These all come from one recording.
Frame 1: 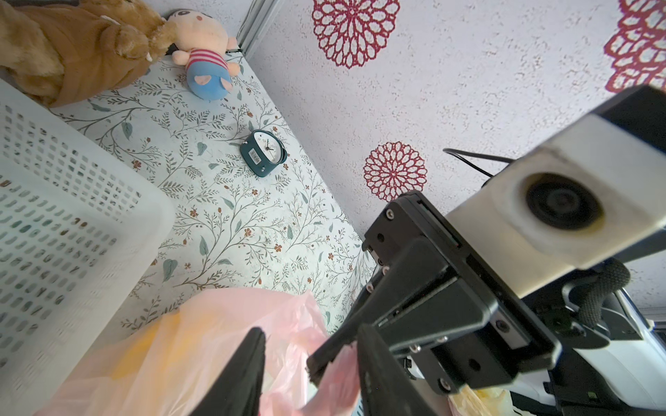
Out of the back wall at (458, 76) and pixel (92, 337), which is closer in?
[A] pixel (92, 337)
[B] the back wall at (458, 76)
A

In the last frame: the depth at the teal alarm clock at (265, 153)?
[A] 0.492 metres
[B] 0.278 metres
A

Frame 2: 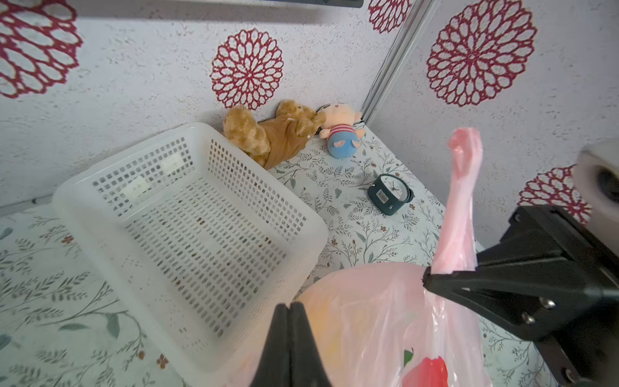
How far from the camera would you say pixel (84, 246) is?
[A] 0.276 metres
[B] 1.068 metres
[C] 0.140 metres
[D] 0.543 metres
A

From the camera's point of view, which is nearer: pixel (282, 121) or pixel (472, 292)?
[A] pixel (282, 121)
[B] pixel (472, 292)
B

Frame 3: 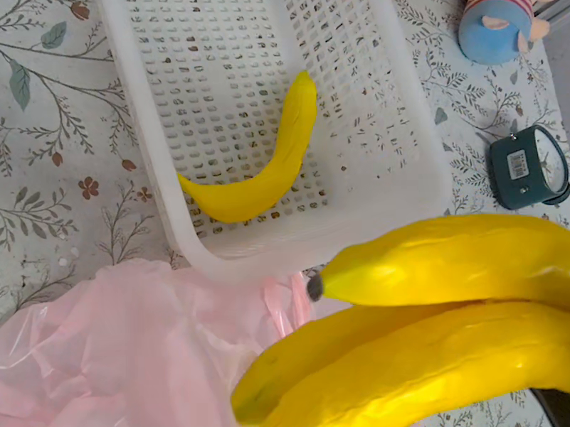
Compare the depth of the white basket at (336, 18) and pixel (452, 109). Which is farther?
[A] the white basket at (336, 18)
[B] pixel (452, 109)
B

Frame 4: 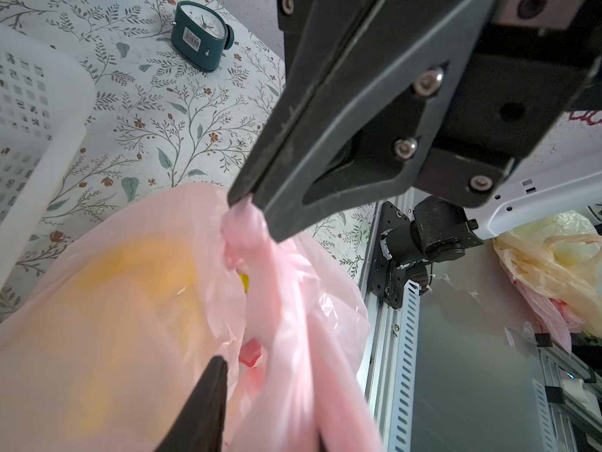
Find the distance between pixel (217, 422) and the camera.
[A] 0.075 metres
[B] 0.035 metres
A

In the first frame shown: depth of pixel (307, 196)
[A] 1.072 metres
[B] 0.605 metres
B

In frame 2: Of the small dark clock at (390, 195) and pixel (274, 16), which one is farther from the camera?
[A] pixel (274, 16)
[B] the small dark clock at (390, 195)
B

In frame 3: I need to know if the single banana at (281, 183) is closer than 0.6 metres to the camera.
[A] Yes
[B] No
A

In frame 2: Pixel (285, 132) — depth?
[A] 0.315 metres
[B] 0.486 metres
B

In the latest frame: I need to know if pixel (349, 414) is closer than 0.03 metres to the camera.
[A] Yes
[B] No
B

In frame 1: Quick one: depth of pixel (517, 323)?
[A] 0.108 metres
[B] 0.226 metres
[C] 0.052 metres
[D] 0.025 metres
A

